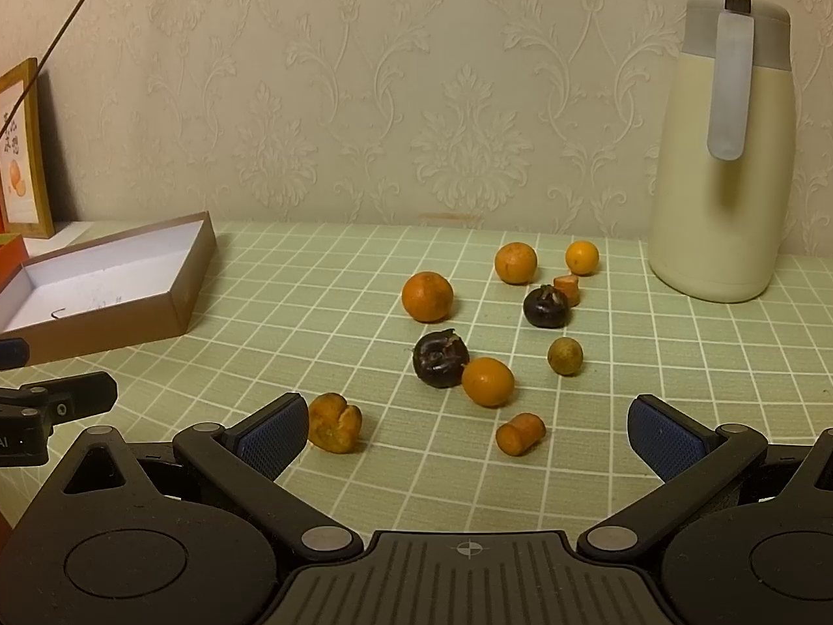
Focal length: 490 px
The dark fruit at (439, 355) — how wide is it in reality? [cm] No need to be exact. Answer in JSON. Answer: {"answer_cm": 4}
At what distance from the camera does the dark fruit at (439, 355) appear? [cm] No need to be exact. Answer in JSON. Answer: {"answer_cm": 33}
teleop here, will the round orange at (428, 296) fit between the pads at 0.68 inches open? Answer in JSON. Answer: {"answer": false}
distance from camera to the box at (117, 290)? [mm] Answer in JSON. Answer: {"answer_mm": 460}
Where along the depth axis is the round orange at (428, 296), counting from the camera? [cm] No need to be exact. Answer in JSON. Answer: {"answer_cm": 38}
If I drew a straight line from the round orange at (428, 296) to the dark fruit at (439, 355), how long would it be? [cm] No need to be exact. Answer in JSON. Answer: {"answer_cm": 7}
